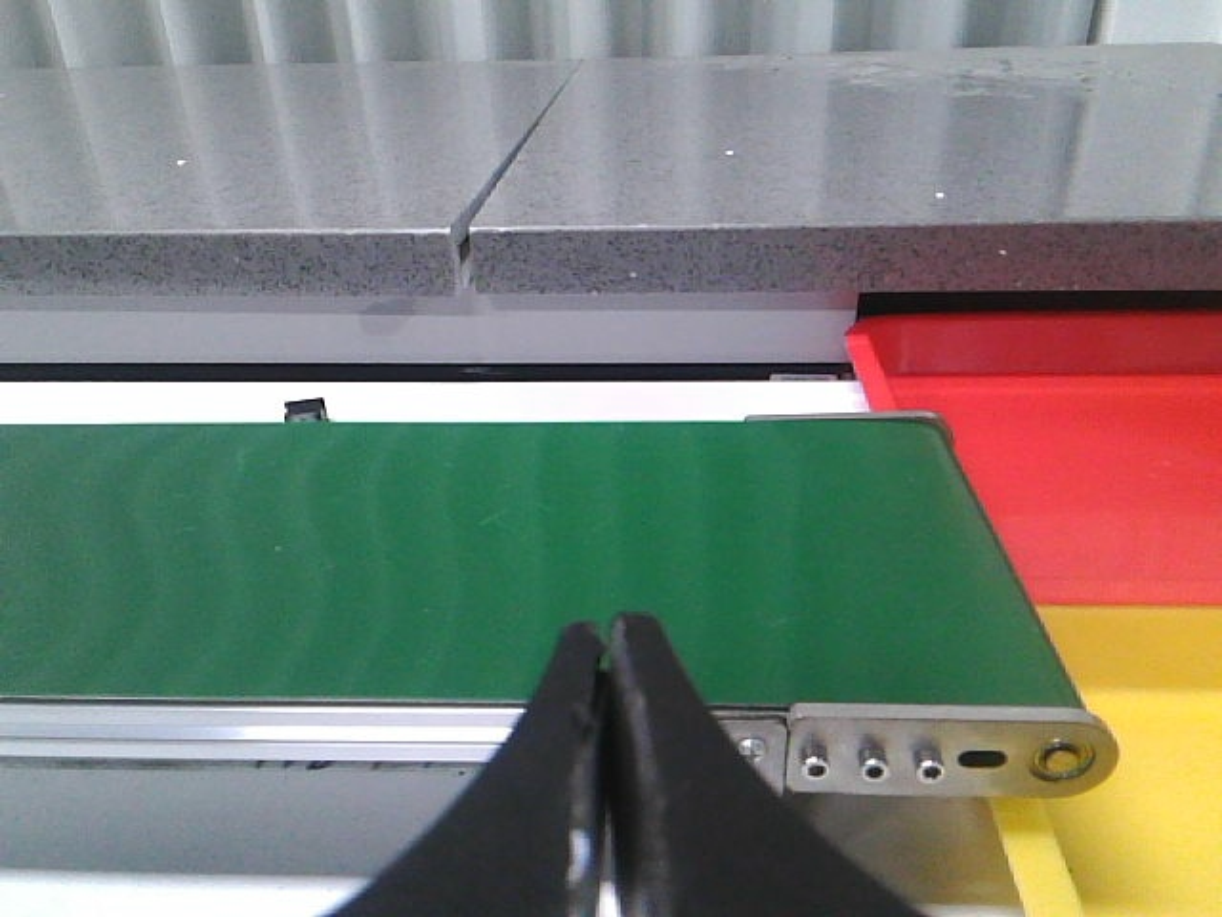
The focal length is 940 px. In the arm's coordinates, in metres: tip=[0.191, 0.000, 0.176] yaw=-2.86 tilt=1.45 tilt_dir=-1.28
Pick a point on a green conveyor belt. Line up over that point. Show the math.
Green conveyor belt: at (816, 558)
Spot straight below the gripper: below the picture
Offset right in the picture: about 0.055 m
Offset up in the picture: about 0.155 m
Picture right, in the arm's axes = (cos(yaw), sin(yaw)) = (cos(-2.86), sin(-2.86)) = (-0.961, -0.278)
Picture up, in the arm's axes = (-sin(yaw), cos(yaw)) = (0.278, -0.961)
Move = offset right * picture right + offset up * picture up = 0.055 * (-0.961, -0.278) + 0.155 * (0.278, -0.961) = (-0.010, -0.164) m
Goal = tip + move = (0.191, 0.000) + (-0.010, -0.164) = (0.181, -0.164) m
Distance to move = sqrt((-0.010)^2 + (-0.164)^2) = 0.164 m
Lined up to begin with (within 0.02 m)? 0.164 >= 0.02, so no
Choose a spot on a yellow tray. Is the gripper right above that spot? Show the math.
Yellow tray: at (1131, 849)
Spot straight below the gripper: below the picture
Offset right in the picture: about 0.136 m
Offset up in the picture: about 0.101 m
Picture right, in the arm's axes = (cos(yaw), sin(yaw)) = (cos(-2.86), sin(-2.86)) = (-0.961, -0.278)
Picture up, in the arm's axes = (-sin(yaw), cos(yaw)) = (0.278, -0.961)
Move = offset right * picture right + offset up * picture up = 0.136 * (-0.961, -0.278) + 0.101 * (0.278, -0.961) = (-0.103, -0.135) m
Goal = tip + move = (0.191, 0.000) + (-0.103, -0.135) = (0.088, -0.135) m
Distance to move = sqrt((-0.103)^2 + (-0.135)^2) = 0.170 m
Lined up (within 0.02 m)? 0.170 >= 0.02, so no
